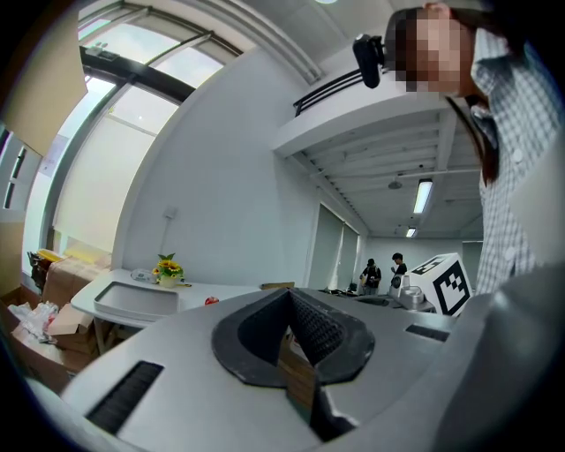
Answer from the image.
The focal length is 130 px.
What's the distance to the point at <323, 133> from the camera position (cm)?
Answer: 123.3 centimetres
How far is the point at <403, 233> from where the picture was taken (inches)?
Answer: 142.4 inches
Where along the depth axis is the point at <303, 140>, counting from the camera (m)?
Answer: 1.390 metres
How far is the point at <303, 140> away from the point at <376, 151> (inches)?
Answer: 40.1 inches
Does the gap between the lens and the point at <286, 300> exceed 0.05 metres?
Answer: yes
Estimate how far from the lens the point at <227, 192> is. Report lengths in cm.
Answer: 120.3 centimetres
